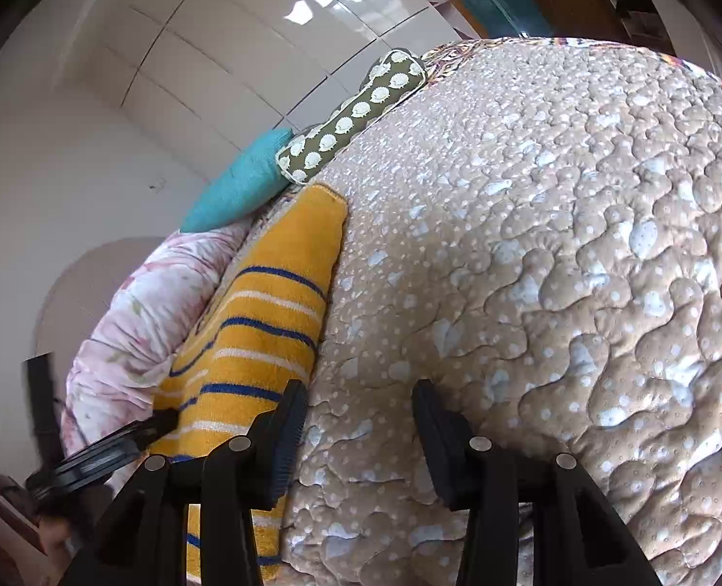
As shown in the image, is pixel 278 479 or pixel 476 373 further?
pixel 476 373

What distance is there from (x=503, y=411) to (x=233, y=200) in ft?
2.605

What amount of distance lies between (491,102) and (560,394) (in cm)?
28.5

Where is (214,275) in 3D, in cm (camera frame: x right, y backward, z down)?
(-40.1, -74.2, -5.3)

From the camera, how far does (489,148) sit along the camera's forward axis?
0.188m

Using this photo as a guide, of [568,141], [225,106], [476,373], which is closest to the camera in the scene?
[476,373]

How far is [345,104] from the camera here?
55.5cm

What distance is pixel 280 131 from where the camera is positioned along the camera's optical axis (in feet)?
2.088

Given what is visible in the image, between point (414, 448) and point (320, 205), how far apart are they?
212 millimetres

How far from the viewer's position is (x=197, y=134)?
1.766 meters

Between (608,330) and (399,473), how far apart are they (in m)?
0.091

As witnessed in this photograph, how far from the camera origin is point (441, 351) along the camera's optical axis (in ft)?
0.393

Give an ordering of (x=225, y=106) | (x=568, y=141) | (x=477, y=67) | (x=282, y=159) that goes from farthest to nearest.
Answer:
(x=225, y=106)
(x=282, y=159)
(x=477, y=67)
(x=568, y=141)

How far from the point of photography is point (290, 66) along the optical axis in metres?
1.479

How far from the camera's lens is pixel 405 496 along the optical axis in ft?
0.291

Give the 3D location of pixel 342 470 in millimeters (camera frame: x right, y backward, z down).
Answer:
(-8, -114, 78)

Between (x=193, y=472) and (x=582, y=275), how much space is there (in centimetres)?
14.5

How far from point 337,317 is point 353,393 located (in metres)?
0.063

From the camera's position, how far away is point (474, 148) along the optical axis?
20.4cm

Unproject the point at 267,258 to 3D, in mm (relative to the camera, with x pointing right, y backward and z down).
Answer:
(-63, -193, -24)

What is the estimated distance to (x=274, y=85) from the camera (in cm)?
156.0

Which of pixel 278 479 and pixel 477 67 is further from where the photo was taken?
pixel 477 67

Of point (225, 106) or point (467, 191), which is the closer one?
point (467, 191)
